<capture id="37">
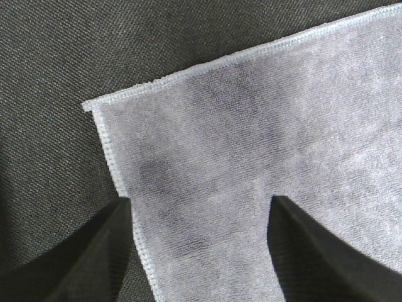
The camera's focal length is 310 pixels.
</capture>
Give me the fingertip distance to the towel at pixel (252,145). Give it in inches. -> around 3.5 inches
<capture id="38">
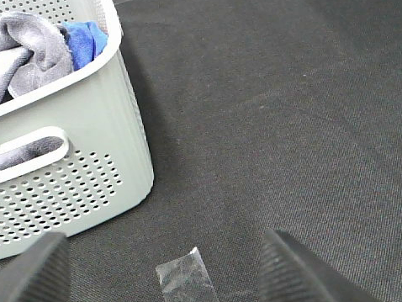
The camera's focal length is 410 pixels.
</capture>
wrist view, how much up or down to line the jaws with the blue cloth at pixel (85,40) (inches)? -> up 0.7 inches
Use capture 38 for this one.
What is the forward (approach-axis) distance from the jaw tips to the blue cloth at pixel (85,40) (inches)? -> around 17.0 inches
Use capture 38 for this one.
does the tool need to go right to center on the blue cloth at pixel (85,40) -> no
